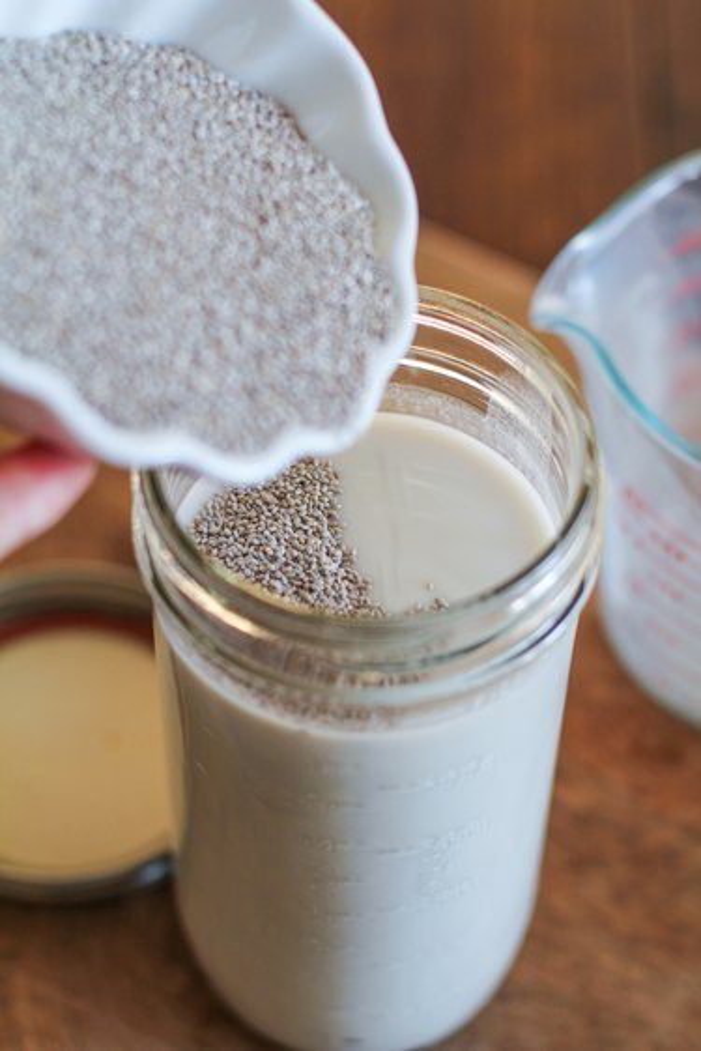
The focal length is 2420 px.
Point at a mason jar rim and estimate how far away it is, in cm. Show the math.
Location: (442, 619)
Edges: (217, 616), (595, 447)
Span in the image = sqrt((595 - 217)^2 + (616 - 447)^2) = 414 px
Physical span: about 7.5 cm
Distance = focal length * physical span / span in the image = 2420 * 7.5 / 414 = 43.8 cm
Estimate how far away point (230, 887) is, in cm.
50.5
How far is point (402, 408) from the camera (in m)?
0.509
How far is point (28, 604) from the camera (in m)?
0.595
